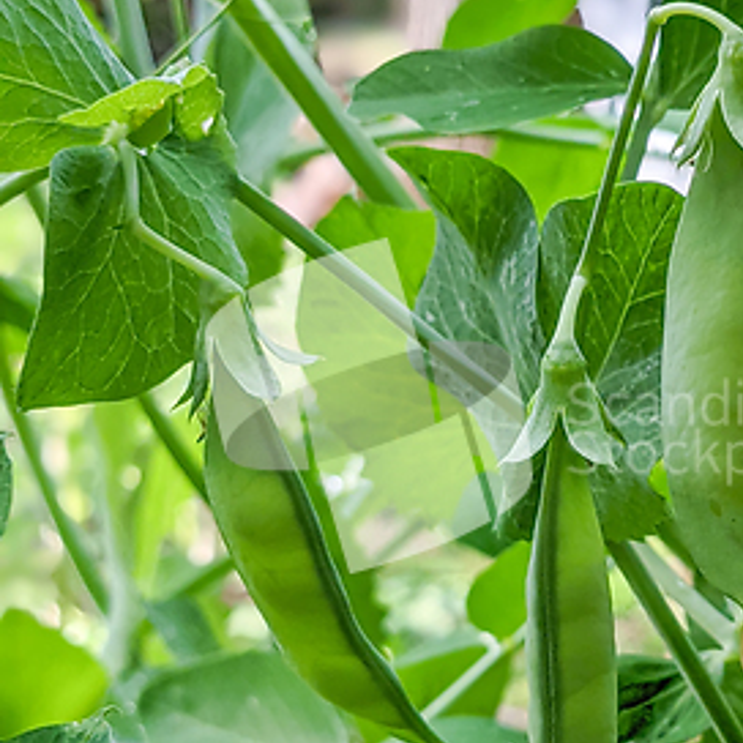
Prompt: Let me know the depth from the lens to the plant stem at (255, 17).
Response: 27.2 cm or so.

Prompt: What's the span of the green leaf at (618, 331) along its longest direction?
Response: 4.7 cm.

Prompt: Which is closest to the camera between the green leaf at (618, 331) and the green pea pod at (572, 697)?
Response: Closer: the green pea pod

